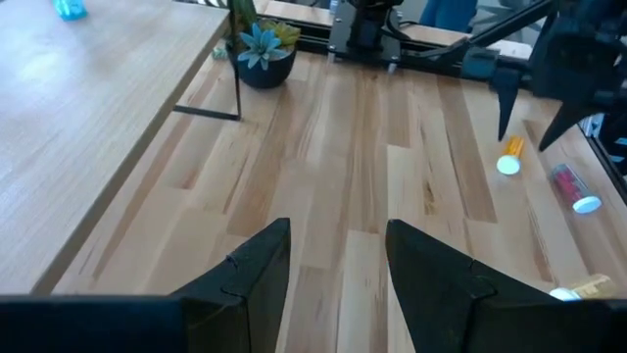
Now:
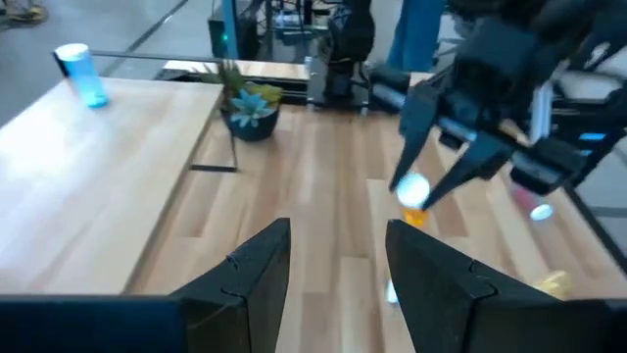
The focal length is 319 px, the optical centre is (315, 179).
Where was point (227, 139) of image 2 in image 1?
[233, 83]
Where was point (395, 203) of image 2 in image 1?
[416, 174]
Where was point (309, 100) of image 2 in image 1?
[330, 48]
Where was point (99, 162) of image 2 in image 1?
[62, 83]
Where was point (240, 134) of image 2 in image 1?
[247, 78]
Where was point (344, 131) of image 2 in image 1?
[366, 89]
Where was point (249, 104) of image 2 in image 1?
[260, 42]
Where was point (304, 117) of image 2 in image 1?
[322, 67]
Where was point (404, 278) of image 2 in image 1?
on the gripper
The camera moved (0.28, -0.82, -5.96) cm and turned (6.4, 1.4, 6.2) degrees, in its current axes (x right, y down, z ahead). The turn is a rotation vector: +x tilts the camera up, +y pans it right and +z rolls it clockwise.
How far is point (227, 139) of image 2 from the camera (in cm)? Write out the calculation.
Same point in image 1: (233, 83)
Lens distortion: small
Corrected for the turn = (233, 83) rotated by (-6.4, -1.4, -6.2) degrees = (219, 130)
Disparity in y = 130 - 139 = -9 px, too small to triangulate
Estimated depth ~ 55.6 cm
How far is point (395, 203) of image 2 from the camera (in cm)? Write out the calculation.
Same point in image 1: (416, 174)
Lens distortion: small
Corrected for the turn = (416, 174) rotated by (-6.4, -1.4, -6.2) degrees = (409, 199)
Disparity in x = 409 - 395 = 14 px
Pixels from centre = 409 - 315 = 94 px
Depth = (focal length * move right - pixels from centre * move ahead) / disparity = (319 * 0.28 - 94 * (-5.96)) / 14 = (89.32 - (-560.24)) / 14 = 649.56 / 14 = 46.4 cm
